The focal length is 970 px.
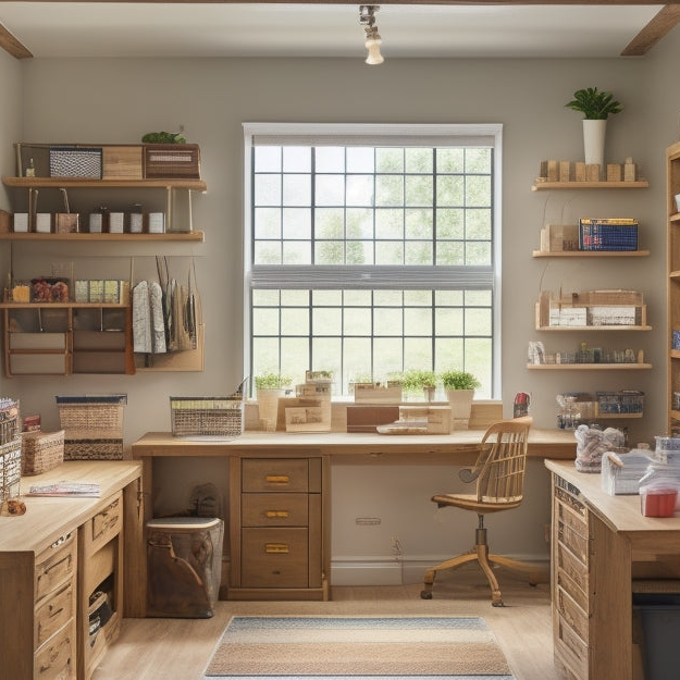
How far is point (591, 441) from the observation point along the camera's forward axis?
15.0ft

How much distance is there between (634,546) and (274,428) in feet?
9.62

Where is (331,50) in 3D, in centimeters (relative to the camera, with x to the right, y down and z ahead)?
(-5, -181, 614)

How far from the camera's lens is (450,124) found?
6.29 m

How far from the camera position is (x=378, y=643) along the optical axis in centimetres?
492

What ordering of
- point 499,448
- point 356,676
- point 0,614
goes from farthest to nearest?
1. point 499,448
2. point 356,676
3. point 0,614

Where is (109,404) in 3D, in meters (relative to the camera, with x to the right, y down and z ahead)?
(-1.36, 0.38, 5.77)

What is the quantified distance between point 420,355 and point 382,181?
3.84 feet

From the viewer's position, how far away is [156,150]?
236 inches

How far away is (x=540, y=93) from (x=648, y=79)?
679 mm

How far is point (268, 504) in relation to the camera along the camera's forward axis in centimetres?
568

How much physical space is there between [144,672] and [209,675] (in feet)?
1.05

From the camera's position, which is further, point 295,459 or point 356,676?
point 295,459

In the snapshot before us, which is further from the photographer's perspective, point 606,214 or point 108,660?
point 606,214

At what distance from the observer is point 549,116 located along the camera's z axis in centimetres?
629

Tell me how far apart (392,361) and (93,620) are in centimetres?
264

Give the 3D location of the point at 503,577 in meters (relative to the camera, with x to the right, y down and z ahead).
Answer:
(1.04, 1.52, 6.18)

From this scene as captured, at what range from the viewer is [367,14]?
5.26m

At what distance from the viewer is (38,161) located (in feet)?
20.3

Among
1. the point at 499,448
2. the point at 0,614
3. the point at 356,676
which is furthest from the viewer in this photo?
the point at 499,448

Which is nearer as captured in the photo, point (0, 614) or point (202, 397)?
point (0, 614)

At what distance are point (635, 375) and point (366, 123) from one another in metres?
2.38

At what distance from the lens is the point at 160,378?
20.5 feet
